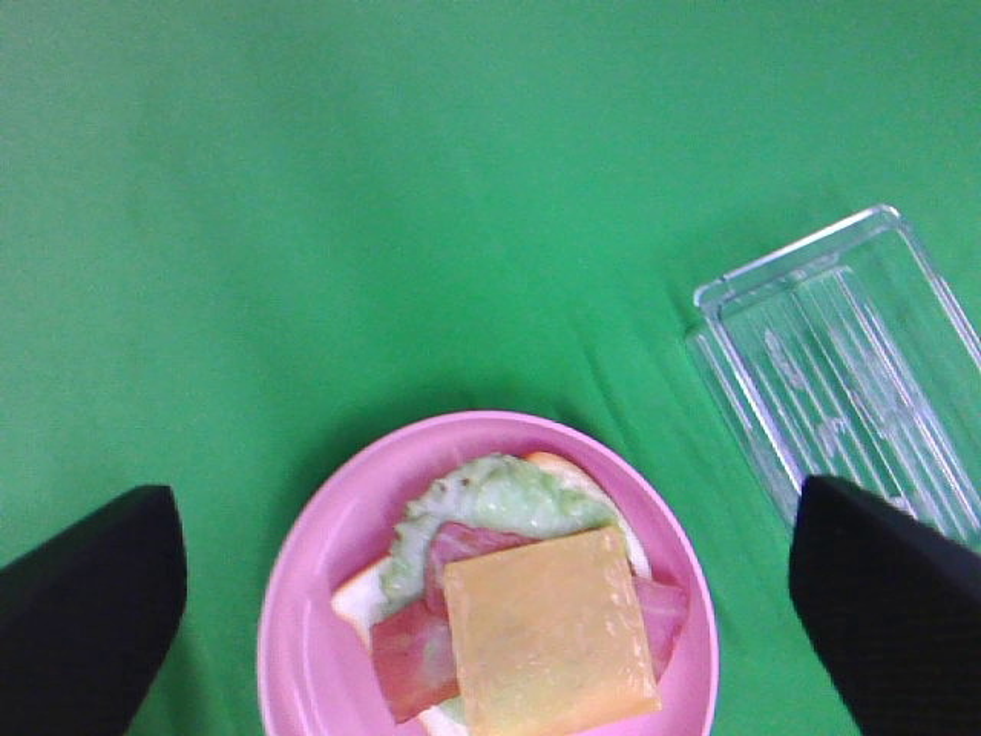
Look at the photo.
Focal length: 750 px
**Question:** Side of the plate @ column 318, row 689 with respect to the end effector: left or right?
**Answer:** left

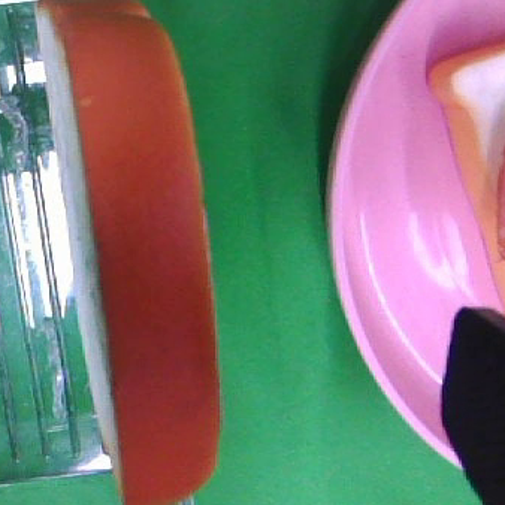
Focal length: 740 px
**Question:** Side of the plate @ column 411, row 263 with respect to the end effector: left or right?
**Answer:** right

